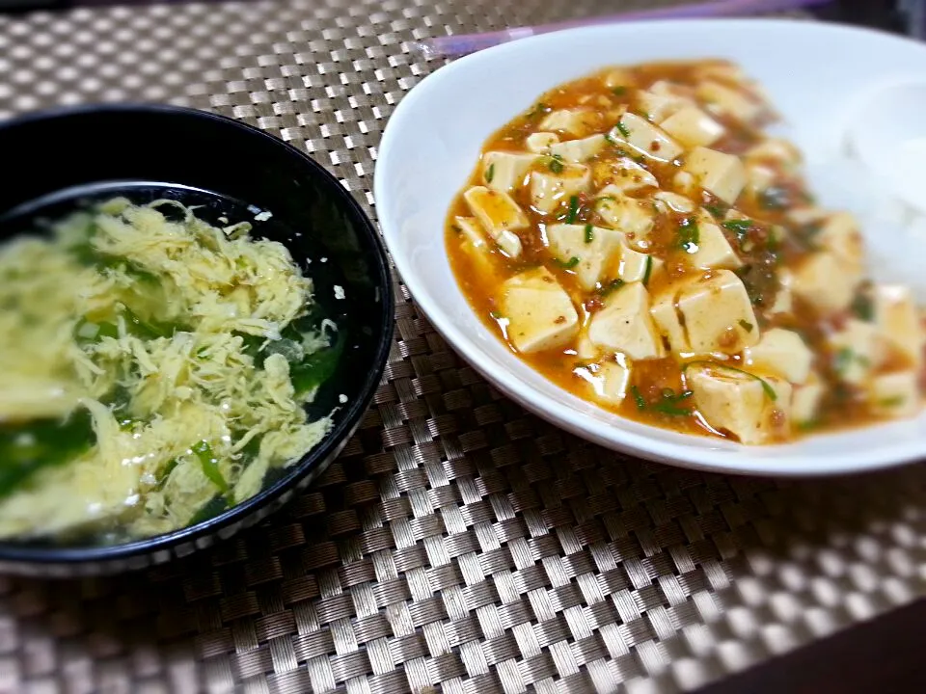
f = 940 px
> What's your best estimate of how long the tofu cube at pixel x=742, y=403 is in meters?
Roughly 0.024 metres.
